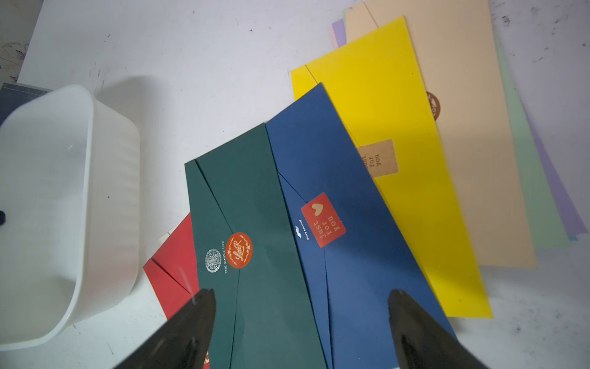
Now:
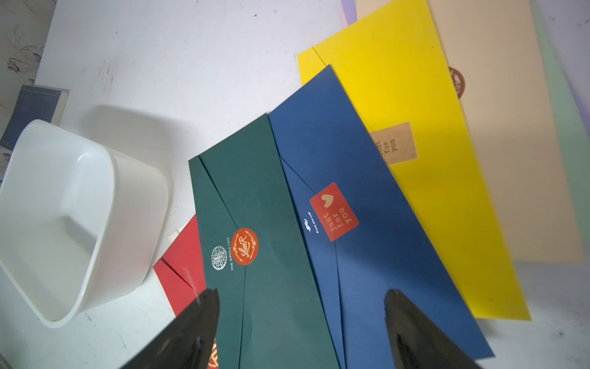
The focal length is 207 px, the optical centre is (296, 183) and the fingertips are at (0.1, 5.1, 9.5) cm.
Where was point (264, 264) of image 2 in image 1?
[258, 268]
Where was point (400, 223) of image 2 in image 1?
[383, 232]
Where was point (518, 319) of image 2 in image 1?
[483, 317]
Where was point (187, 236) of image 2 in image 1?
[179, 237]
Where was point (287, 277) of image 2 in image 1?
[280, 281]
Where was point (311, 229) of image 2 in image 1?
[301, 236]
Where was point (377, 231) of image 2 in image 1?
[363, 238]
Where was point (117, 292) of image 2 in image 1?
[106, 304]
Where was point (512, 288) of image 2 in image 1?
[478, 289]
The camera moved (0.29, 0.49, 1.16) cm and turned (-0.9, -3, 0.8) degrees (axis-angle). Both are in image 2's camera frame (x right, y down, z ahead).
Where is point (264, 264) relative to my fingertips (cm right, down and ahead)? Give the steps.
In image 1: (258, 268)
Lens distortion: small
Corrected for the turn = (258, 268) rotated by (0.9, 3, -0.8) degrees = (270, 264)
Disparity in x = 270 - 264 = 6 px, too small to triangulate
Estimated depth ≈ 18.4 cm
Right of the camera ≈ -2.9 cm
Down from the camera ≈ 6.7 cm
From the fingertips = (right, down, depth) - fingertips = (-2.9, 6.7, 18.4) - (0.1, 5.1, 9.5) = (-3.0, 1.6, 8.9) cm
If I closed now, would that point be between the fingertips? no
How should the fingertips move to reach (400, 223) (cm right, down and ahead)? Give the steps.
In image 1: (383, 232)
Lens distortion: small
Corrected for the turn = (383, 232) rotated by (0.9, 3, -0.8) degrees = (396, 228)
Disparity in y = 228 - 223 = 5 px, too small to triangulate
Estimated depth ≈ 15.1 cm
Right of the camera ≈ 7.5 cm
Down from the camera ≈ 2.7 cm
From the fingertips = (right, down, depth) - fingertips = (7.5, 2.7, 15.1) - (0.1, 5.1, 9.5) = (7.4, -2.4, 5.6) cm
If I closed now, would that point be between the fingertips? no
